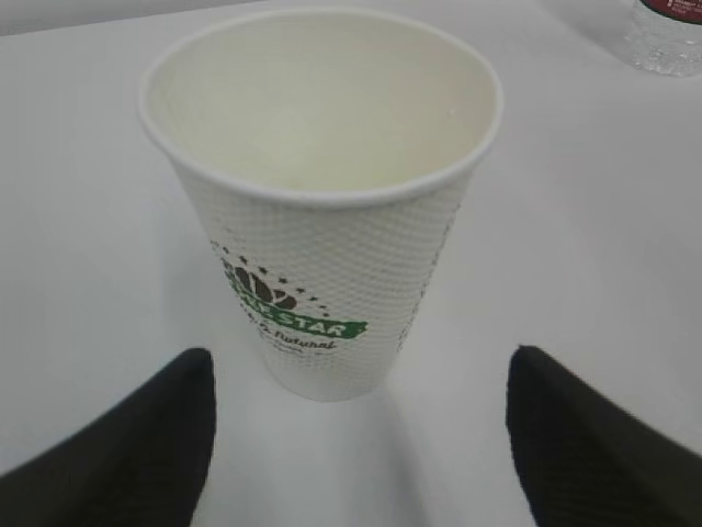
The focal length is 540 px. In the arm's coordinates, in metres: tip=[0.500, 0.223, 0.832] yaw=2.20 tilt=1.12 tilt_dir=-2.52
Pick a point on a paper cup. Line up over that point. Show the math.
Paper cup: at (326, 208)
Spot straight below the gripper: (353, 510)
Offset right in the picture ≈ -0.009 m
Offset up in the picture ≈ 0.022 m
Picture right, in the arm's axes = (cos(yaw), sin(yaw)) = (cos(2.20), sin(2.20)) = (-0.589, 0.808)
Picture up, in the arm's axes = (-sin(yaw), cos(yaw)) = (-0.808, -0.589)
Move = offset right * picture right + offset up * picture up = -0.009 * (-0.589, 0.808) + 0.022 * (-0.808, -0.589) = (-0.012, -0.020) m
Goal = tip + move = (0.500, 0.223) + (-0.012, -0.020) = (0.488, 0.203) m
Length of the move = sqrt((-0.012)^2 + (-0.020)^2) = 0.023 m
Lined up already (within 0.02 m)? 0.023 >= 0.02, so no
